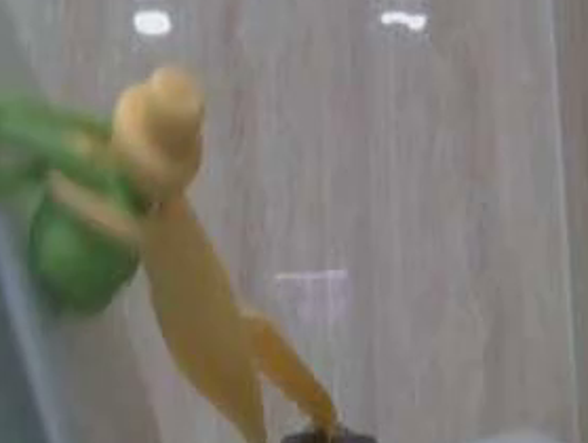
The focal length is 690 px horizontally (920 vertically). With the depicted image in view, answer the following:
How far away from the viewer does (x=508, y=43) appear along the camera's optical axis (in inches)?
25.15

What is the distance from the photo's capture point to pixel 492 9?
2.108 ft

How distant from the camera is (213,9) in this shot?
636mm

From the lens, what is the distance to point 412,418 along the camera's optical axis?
602mm

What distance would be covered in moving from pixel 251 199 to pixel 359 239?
10.1 centimetres

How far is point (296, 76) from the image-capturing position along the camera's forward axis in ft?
2.074

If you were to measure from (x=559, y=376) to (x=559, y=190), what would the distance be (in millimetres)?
127

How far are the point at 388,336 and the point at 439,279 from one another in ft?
0.198

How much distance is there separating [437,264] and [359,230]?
74 mm

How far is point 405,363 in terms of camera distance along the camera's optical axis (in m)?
0.608

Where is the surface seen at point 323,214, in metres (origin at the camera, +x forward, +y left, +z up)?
(0.620, -0.027, 0.005)

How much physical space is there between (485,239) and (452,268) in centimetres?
3.7

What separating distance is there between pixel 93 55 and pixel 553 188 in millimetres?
430

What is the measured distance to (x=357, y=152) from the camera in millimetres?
626

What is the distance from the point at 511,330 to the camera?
0.611 metres

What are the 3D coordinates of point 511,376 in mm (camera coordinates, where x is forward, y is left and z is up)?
(607, -195, -104)

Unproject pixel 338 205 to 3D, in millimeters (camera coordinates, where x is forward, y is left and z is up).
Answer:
(622, -40, 11)

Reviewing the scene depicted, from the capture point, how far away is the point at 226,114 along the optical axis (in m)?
0.620
